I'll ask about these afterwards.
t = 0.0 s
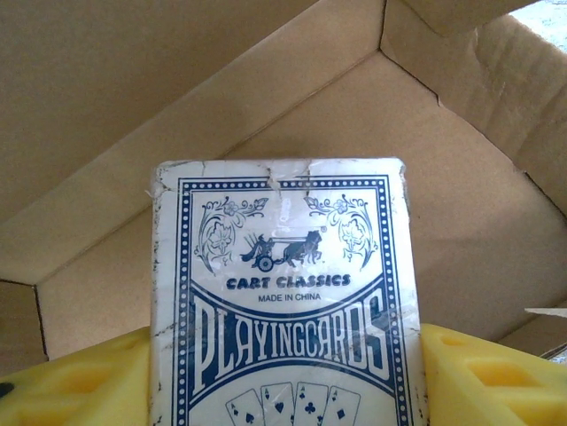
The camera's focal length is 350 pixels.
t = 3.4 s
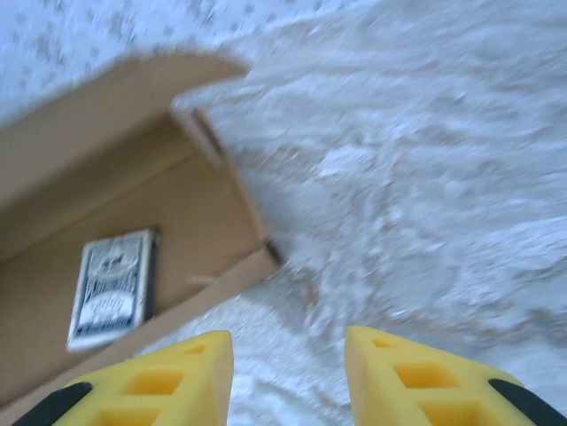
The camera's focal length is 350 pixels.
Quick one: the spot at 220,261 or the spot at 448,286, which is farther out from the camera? the spot at 220,261
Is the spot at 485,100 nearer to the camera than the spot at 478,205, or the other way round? the spot at 478,205
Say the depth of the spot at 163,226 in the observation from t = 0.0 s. 8.1cm
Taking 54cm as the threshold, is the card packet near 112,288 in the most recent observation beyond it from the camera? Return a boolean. false
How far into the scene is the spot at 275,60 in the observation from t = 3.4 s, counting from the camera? 41.2cm
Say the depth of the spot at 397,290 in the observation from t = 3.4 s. 25.2cm
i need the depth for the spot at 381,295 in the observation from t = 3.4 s 25.3cm
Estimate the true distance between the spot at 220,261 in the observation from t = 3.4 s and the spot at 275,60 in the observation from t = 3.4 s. 25.6cm
